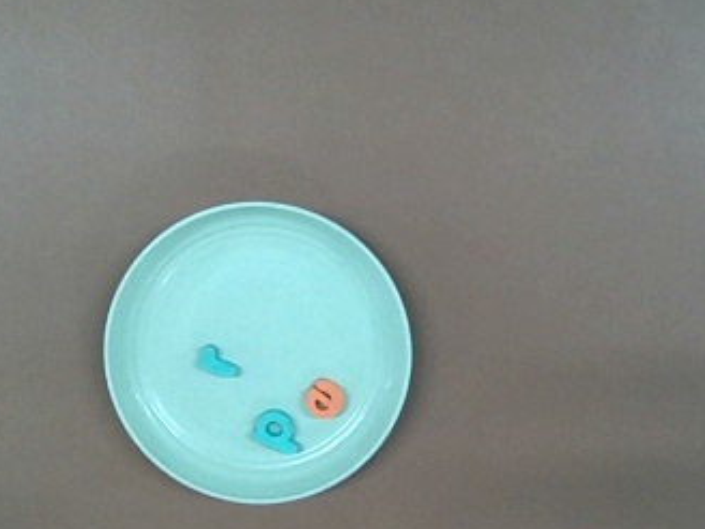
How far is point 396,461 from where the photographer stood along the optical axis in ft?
1.858

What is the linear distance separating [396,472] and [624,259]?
210 millimetres

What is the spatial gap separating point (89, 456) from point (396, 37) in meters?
0.348

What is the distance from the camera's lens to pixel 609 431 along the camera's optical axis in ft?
1.859

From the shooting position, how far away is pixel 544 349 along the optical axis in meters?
0.562

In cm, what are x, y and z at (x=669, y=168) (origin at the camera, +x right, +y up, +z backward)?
(20.7, 6.1, -55.3)

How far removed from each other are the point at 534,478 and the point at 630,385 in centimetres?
9.1

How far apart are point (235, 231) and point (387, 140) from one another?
0.115m

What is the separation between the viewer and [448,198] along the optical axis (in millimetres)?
553

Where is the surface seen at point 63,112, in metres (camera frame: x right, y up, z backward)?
(-0.188, 0.097, -0.545)

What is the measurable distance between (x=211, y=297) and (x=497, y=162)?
207mm

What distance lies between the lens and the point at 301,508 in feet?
1.865

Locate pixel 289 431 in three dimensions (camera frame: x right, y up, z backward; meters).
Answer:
(-0.043, -0.113, -0.555)

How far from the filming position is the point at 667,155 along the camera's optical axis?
0.552 m

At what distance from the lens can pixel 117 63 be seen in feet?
1.780

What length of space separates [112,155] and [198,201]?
0.063 meters

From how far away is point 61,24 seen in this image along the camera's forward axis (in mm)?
540

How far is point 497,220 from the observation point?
0.554 m
